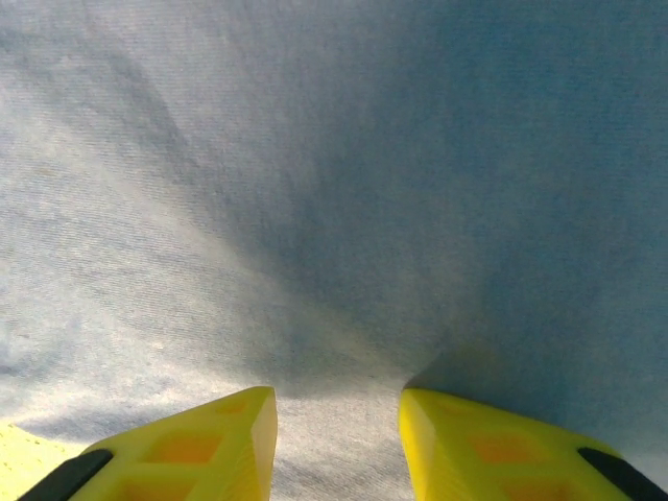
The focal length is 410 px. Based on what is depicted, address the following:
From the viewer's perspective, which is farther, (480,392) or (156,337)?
(156,337)

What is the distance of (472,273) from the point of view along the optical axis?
0.241 ft

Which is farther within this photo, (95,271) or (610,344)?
(95,271)

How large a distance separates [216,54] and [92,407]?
0.119 metres

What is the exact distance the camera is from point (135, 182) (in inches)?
3.49

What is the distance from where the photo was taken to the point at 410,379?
87 mm

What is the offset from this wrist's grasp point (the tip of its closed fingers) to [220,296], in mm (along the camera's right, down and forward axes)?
(-28, -25, 1)

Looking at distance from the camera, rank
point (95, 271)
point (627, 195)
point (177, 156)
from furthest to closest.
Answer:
point (95, 271)
point (177, 156)
point (627, 195)

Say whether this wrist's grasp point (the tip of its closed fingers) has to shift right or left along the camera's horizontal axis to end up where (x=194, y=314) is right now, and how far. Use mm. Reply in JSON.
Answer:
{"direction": "left", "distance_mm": 36}

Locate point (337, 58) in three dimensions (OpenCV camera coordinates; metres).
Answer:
(0.000, -0.032, 0.066)

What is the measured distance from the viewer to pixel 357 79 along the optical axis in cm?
6.6

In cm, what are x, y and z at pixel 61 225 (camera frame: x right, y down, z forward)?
(-6.9, -0.7, 10.1)

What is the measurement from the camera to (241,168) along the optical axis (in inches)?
3.11

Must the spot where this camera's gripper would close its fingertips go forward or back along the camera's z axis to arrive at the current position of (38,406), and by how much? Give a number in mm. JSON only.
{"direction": "forward", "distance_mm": 49}

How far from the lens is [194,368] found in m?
0.108

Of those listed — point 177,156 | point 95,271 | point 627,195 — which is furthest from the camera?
point 95,271

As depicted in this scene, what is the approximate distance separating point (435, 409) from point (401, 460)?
1.17 inches

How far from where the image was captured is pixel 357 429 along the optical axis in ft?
0.322

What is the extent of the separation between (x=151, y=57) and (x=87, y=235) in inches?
1.91

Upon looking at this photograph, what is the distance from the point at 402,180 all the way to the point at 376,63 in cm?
1.9

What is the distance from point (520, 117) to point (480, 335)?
4.0 centimetres

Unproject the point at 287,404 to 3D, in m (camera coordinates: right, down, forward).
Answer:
(-0.012, 0.038, 0.102)

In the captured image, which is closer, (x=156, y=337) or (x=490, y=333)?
(x=490, y=333)

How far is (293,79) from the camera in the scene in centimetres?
6.9

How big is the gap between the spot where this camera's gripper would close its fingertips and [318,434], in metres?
0.016

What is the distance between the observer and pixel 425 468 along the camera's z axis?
77 mm

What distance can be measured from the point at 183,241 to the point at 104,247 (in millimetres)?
24
